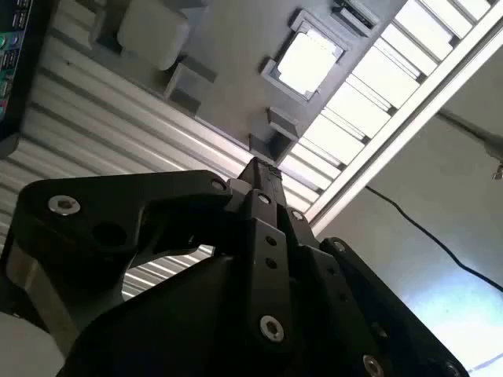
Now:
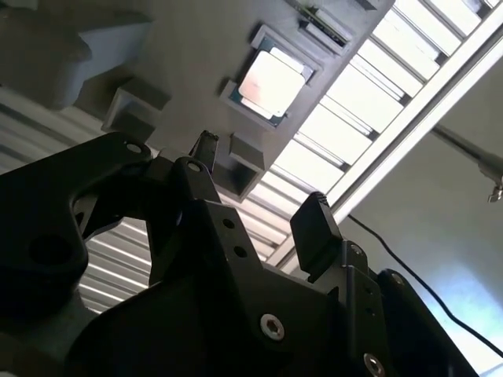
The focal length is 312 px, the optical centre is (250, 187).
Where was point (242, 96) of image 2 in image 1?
[280, 73]
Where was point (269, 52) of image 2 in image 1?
[306, 34]
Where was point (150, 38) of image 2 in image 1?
[203, 21]
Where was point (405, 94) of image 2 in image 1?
[421, 73]
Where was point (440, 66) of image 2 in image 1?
[453, 48]
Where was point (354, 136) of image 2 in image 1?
[375, 111]
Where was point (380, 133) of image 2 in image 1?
[397, 109]
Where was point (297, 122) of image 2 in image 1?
[325, 98]
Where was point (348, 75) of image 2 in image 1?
[372, 56]
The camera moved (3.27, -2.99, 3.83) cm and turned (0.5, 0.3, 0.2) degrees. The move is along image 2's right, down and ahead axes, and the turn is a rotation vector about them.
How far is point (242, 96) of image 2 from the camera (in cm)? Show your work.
Match in image 1: (280, 73)
Lens distortion: small
With the camera's turn undone = (280, 73) rotated by (-0.5, -0.3, -0.2) degrees = (278, 76)
Shift in x = 278 - 242 = 36 px
Pixels from centre = 278 - 250 = 28 px
Depth = (focal length * move right - pixels from centre * move ahead) / shift = (312 * 3.27 - 28 * 3.83) / 36 = (1020.24 - 107.24) / 36 = 913 / 36 = 25.4 cm
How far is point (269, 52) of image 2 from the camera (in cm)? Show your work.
Match in image 1: (306, 34)
Lens distortion: small
With the camera's turn undone = (306, 34) rotated by (-0.5, -0.3, -0.2) degrees = (304, 37)
Shift in x = 304 - 269 = 35 px
Pixels from centre = 304 - 250 = 54 px
Depth = (focal length * move right - pixels from centre * move ahead) / shift = (312 * 3.27 - 54 * 3.83) / 35 = (1020.24 - 206.82) / 35 = 813.42 / 35 = 23.2 cm
